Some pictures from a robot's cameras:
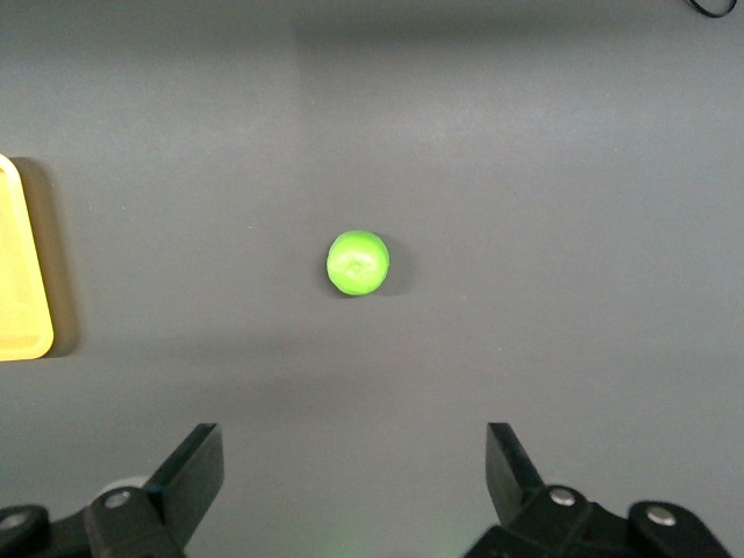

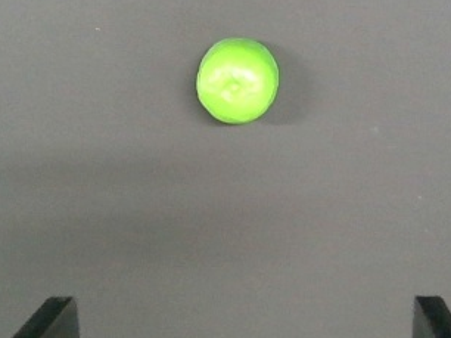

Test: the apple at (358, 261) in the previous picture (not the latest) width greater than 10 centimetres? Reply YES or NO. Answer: NO
